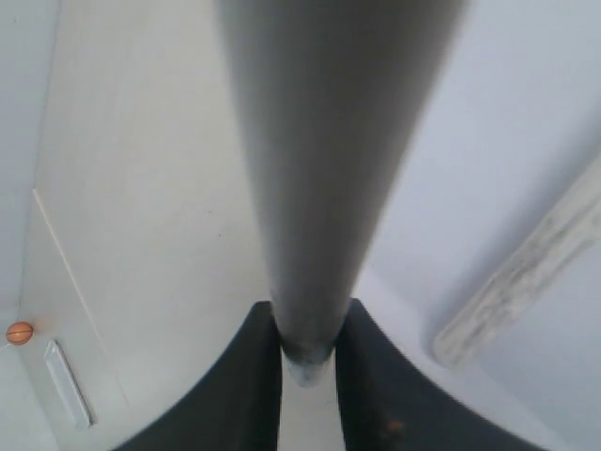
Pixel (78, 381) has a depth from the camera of 84.3 cm.
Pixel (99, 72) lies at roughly 37.3 cm from the camera.
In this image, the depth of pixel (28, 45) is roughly 41.9 cm.
